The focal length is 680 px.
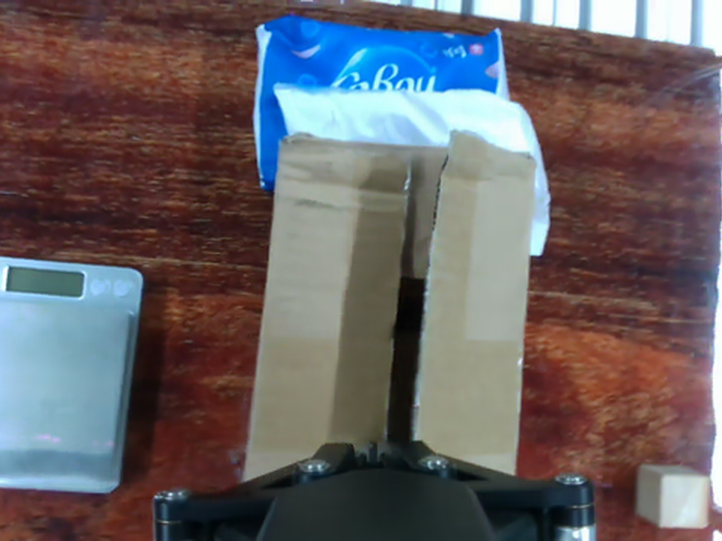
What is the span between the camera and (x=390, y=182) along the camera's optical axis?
0.903ft

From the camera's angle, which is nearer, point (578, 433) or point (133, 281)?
point (133, 281)

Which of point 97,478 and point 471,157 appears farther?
point 97,478

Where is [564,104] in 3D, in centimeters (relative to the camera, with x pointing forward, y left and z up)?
(44.6, -13.4, 10.9)

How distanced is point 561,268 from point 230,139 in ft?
0.737

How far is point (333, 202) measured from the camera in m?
0.276

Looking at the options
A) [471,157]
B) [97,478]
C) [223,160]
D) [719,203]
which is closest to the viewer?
[471,157]

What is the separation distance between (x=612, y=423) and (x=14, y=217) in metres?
0.387

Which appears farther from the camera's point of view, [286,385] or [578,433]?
[578,433]

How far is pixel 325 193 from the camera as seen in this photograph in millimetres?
276

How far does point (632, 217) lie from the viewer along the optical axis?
444 millimetres

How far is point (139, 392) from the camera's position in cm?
40.4

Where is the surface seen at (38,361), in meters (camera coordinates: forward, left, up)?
(0.385, 0.180, -0.051)

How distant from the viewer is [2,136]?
0.407m

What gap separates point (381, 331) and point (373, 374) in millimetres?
17

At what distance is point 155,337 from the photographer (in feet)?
1.335

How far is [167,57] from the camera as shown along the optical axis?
42.1 cm

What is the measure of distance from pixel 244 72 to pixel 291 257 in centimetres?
19.8

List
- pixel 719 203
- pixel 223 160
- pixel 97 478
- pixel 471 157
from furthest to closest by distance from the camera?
pixel 719 203
pixel 223 160
pixel 97 478
pixel 471 157

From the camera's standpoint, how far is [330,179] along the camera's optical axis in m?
0.277

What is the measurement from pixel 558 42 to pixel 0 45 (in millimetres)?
346

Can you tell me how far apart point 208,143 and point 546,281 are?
0.230 meters

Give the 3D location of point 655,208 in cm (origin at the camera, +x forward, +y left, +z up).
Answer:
(44.6, -19.4, 4.1)
